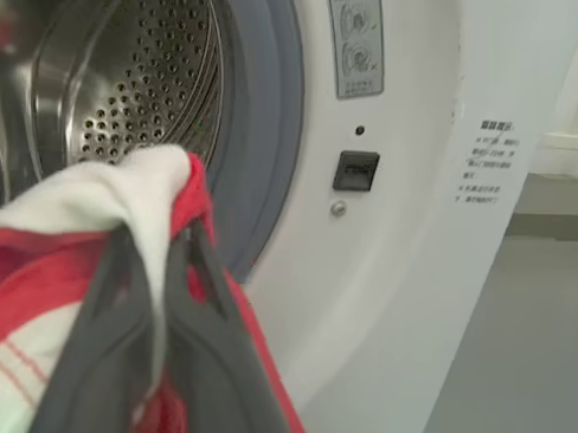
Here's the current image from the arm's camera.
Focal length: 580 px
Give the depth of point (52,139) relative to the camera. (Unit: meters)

Roughly 0.515 m.

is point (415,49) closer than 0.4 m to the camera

Yep.

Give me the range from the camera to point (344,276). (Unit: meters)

Roughly 0.332 m.

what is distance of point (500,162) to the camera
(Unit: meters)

Roughly 0.313 m.

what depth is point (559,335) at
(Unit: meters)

Roughly 1.073 m.

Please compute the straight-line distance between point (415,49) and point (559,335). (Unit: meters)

Roughly 0.923 m.

